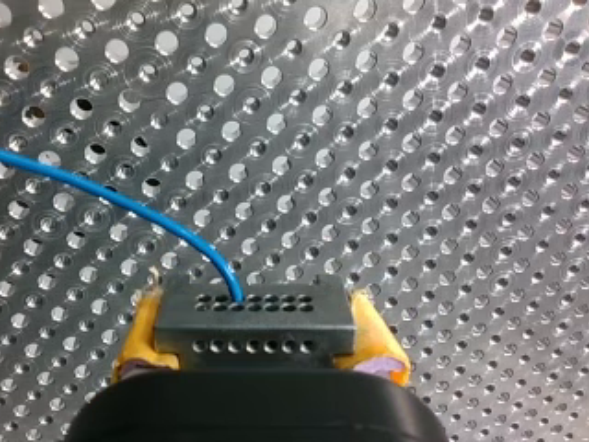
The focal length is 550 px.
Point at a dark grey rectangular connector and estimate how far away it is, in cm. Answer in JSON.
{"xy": [288, 328], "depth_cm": 11.3}
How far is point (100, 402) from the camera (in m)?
0.083
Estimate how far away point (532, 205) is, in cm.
27.8
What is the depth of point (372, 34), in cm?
22.9
